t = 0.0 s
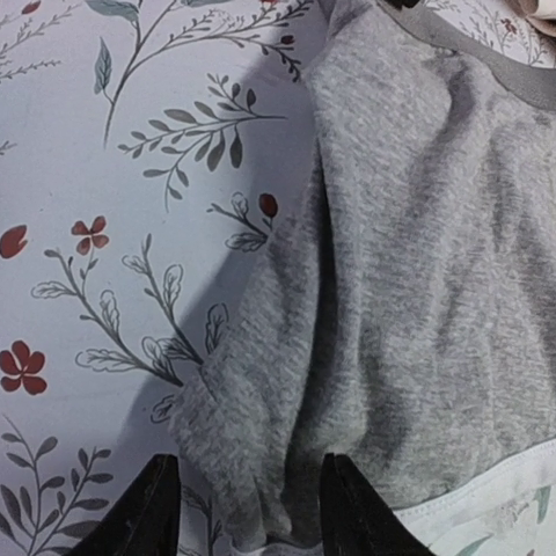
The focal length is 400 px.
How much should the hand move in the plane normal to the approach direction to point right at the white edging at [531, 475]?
3.9 in right, 0.9 in down.
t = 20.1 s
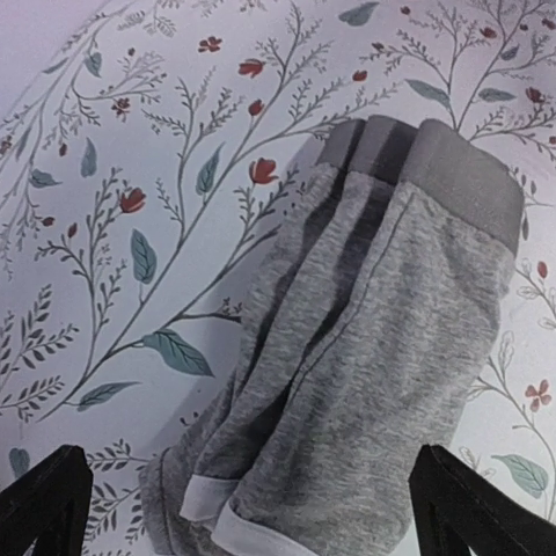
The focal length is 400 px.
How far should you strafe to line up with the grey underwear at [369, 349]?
1.7 in right.
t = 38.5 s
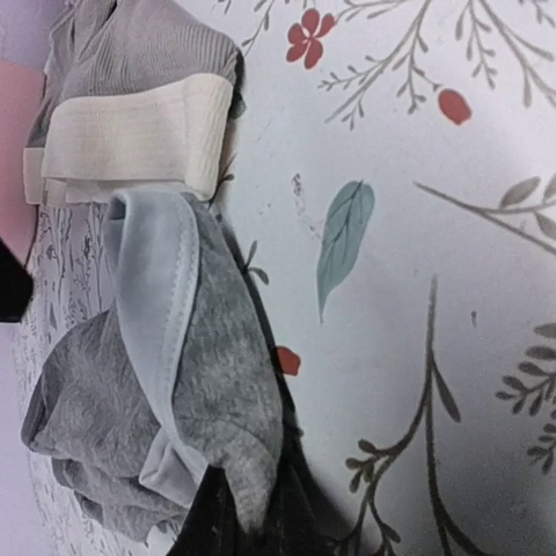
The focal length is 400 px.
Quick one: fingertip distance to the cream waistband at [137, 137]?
4.8 in.
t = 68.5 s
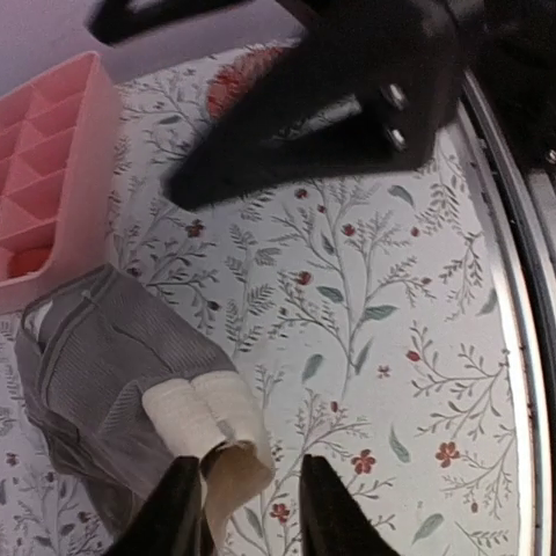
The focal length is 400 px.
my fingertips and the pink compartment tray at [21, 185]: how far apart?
17.3 in.
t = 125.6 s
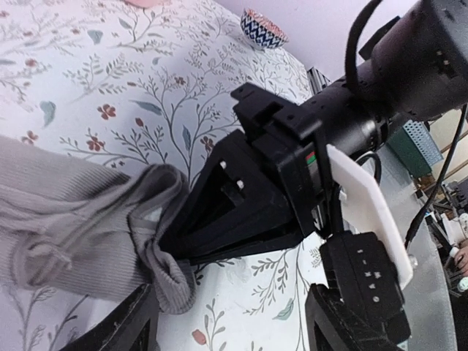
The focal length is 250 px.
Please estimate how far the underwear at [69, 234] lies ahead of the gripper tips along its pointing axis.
1.0 in.
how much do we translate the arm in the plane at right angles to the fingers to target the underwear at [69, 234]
3.5 in left, 0.3 in up.
